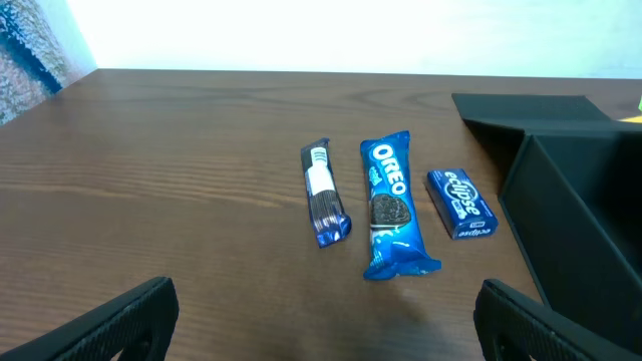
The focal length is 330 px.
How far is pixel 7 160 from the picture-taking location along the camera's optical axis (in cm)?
41.3

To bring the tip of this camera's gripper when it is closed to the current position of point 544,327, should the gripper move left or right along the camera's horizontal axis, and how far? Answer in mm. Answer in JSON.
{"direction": "right", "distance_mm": 47}

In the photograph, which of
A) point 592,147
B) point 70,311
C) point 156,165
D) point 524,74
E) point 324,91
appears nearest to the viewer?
point 70,311

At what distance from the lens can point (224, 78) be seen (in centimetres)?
59.1

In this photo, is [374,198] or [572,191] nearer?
[572,191]

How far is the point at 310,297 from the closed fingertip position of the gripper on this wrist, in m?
0.173

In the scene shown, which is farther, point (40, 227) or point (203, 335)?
point (40, 227)

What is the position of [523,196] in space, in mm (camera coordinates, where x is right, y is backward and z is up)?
(183, -296, -14)

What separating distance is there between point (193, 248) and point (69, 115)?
1.237 ft

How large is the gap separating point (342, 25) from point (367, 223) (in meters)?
0.394

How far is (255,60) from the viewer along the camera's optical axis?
24.30 inches

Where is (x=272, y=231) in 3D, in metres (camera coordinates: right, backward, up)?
(-0.049, -0.311, -0.048)

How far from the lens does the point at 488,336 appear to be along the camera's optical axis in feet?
0.291

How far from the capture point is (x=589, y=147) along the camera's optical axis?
28.5cm

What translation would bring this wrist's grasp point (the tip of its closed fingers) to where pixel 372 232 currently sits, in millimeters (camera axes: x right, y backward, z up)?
(41, -170, -8)

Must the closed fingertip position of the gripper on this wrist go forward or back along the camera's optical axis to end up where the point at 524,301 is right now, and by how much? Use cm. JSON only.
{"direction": "back", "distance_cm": 1.8}

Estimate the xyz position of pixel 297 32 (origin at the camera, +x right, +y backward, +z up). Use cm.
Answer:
(-4.6, -57.6, 26.4)

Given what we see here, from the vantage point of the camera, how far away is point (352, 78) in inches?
22.66

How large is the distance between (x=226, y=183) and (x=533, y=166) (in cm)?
30.6

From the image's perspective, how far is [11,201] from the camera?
1.162 feet

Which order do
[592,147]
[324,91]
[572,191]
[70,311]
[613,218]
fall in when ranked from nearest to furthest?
[572,191] < [70,311] < [592,147] < [613,218] < [324,91]

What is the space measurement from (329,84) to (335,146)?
18.5cm

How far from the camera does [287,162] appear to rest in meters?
0.393

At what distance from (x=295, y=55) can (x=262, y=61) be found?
0.066 m

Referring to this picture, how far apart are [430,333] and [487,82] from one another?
18.34 inches

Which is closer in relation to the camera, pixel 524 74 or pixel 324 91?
pixel 324 91

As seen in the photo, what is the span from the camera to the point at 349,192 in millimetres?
350
